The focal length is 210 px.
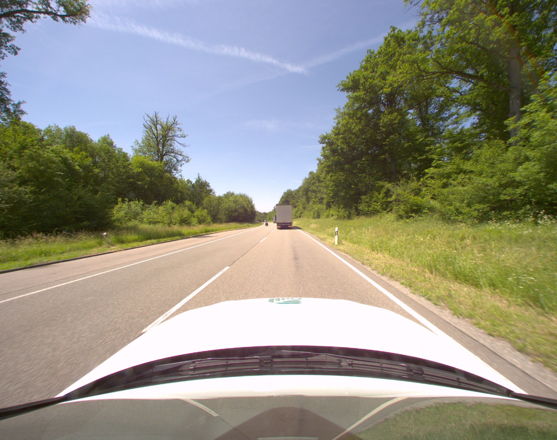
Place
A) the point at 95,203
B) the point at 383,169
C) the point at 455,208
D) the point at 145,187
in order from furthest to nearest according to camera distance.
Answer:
the point at 145,187
the point at 383,169
the point at 95,203
the point at 455,208

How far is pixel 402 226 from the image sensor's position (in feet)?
47.2

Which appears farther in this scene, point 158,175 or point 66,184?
point 158,175

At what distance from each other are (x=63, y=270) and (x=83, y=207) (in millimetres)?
15970

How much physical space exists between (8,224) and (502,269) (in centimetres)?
2169

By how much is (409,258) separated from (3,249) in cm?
1671

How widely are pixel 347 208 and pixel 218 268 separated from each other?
2828 centimetres

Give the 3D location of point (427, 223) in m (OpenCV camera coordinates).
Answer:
(9.32, 0.29, 13.34)

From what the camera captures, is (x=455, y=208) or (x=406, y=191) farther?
(x=406, y=191)

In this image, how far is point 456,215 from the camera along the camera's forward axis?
37.6 ft

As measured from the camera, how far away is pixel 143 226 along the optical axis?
26.1m

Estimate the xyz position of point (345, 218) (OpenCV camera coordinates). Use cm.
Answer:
(974, -9, 3194)

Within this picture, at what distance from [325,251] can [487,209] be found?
809cm

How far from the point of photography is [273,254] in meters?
9.17

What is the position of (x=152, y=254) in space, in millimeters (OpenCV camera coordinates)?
(-6298, 1707, 10086)

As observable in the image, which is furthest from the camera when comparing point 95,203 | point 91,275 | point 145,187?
point 145,187

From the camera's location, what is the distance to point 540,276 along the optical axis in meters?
4.19

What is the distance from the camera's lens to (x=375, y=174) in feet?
95.3

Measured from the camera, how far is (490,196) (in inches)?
393

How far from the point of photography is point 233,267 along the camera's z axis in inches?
267

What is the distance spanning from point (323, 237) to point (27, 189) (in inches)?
808

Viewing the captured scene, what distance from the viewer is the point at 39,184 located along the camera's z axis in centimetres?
1498

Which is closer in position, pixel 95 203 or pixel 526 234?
pixel 526 234
